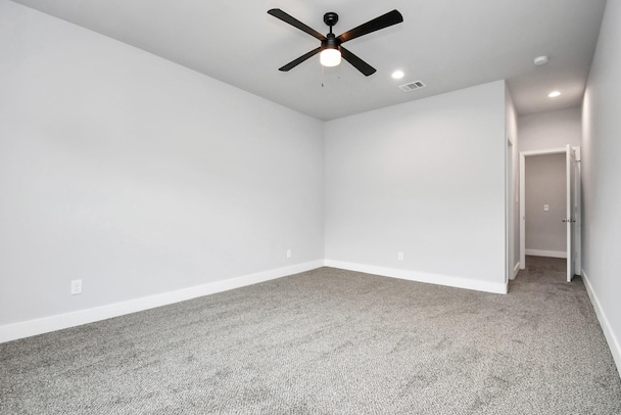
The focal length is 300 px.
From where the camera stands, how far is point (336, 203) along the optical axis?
5624 millimetres

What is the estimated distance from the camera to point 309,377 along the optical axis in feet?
6.46

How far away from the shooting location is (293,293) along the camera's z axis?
390 cm

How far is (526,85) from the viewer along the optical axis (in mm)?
4101

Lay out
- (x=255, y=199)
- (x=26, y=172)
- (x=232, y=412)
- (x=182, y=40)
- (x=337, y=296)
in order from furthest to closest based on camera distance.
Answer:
1. (x=255, y=199)
2. (x=337, y=296)
3. (x=182, y=40)
4. (x=26, y=172)
5. (x=232, y=412)

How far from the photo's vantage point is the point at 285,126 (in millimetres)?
5031

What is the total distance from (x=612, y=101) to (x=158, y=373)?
393 cm

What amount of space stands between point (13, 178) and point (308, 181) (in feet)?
12.5

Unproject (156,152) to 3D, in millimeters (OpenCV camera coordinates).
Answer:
(-1733, -616, 3424)

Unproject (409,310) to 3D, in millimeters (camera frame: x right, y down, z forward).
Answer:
(1073, 1117, 3264)

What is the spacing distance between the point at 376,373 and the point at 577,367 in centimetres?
142

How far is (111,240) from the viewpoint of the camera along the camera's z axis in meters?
3.05

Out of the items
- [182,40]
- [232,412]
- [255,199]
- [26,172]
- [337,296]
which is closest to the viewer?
[232,412]

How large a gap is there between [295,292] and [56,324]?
2413mm

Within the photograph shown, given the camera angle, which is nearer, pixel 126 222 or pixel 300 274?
pixel 126 222

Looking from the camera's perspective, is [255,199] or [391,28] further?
[255,199]

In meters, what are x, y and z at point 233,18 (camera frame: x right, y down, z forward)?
(-0.69, -1.69, 2.72)

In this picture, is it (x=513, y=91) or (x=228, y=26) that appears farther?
(x=513, y=91)

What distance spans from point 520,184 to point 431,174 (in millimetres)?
2071

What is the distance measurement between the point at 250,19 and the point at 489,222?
3.71m

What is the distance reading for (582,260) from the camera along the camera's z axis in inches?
182

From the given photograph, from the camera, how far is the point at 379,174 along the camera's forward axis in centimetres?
509

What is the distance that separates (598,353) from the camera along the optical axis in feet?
7.41
